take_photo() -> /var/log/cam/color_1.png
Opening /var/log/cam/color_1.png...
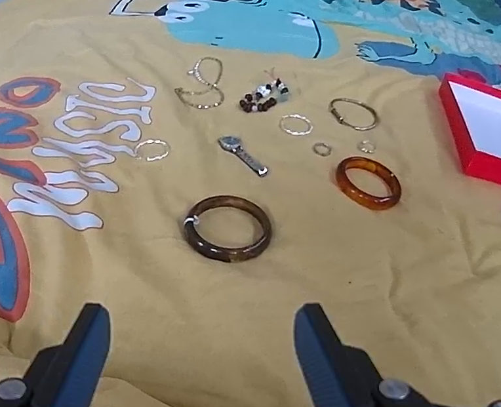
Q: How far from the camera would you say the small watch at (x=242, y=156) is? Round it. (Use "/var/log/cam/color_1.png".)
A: 44 cm
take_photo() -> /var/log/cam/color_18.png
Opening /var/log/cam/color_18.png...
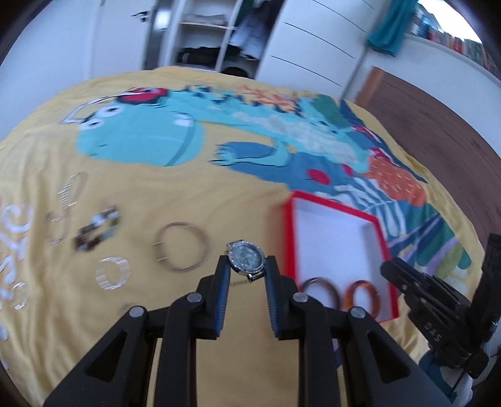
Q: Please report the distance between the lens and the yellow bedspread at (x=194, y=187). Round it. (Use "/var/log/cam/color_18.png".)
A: 30 cm
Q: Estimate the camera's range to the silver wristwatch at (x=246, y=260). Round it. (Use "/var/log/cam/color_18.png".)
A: 11 cm
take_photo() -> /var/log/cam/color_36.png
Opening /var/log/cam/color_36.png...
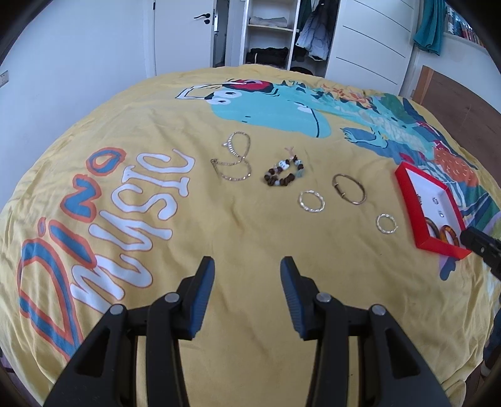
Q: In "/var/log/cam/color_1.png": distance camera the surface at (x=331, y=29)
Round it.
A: 74 cm
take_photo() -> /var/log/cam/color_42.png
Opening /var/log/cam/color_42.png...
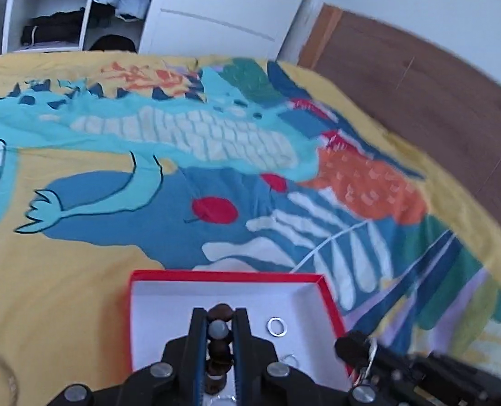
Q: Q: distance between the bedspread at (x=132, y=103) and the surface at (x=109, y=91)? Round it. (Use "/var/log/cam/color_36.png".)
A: 135 cm
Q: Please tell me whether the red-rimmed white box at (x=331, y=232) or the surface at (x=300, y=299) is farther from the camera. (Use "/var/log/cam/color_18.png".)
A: the red-rimmed white box at (x=331, y=232)
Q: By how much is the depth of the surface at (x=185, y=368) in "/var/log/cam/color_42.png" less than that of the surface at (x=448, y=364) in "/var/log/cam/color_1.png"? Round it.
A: 21 cm
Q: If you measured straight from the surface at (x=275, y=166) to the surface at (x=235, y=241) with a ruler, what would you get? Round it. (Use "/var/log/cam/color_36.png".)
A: 15 cm
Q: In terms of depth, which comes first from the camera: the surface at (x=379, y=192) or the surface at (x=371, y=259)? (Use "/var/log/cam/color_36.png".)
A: the surface at (x=371, y=259)
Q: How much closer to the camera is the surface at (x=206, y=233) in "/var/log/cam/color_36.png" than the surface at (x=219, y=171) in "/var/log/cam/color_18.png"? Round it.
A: 12 cm
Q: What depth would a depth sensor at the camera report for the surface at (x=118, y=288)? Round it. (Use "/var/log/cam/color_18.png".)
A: 17 cm
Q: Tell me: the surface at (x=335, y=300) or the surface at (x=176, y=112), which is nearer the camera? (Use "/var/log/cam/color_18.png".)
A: the surface at (x=335, y=300)
